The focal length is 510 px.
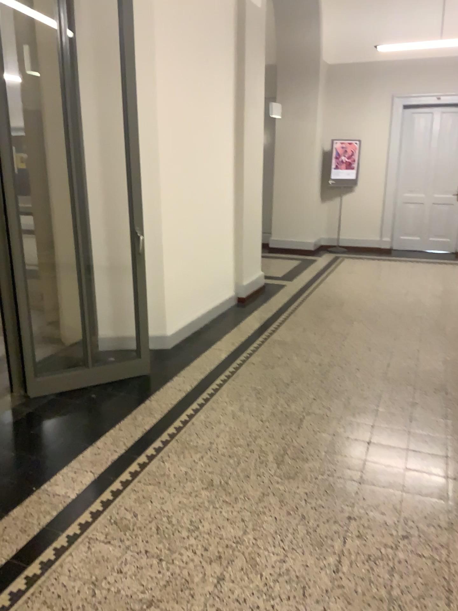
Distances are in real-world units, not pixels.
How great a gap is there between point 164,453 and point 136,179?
5.71 ft

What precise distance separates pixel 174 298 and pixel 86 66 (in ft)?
6.15

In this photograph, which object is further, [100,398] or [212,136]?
[212,136]

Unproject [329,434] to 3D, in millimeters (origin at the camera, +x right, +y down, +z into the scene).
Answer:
(572, 766, 2883)

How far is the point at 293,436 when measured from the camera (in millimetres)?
2859

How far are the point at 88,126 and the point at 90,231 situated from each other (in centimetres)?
77

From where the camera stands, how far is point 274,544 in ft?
6.77

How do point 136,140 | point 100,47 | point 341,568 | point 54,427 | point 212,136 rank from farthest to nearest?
point 212,136, point 100,47, point 136,140, point 54,427, point 341,568

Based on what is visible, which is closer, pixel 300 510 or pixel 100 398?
pixel 300 510

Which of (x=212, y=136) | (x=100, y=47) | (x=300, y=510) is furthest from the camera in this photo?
(x=212, y=136)

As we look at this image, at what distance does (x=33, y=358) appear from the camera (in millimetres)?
3383

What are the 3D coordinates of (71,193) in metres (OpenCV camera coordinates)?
(-1.04, -0.70, 3.39)

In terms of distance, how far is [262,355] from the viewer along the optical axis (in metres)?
4.02

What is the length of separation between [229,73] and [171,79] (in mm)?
1202

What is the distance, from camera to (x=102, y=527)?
2152 mm

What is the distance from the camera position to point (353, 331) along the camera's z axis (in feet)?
15.0

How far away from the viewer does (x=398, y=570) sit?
193 cm

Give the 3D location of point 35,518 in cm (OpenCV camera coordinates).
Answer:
(-83, 94, 219)

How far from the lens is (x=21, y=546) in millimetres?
2027

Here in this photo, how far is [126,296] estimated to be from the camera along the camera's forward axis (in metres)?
4.07

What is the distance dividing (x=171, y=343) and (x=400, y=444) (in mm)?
2122

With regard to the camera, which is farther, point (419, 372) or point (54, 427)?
point (419, 372)

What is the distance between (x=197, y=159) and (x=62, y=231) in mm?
1408
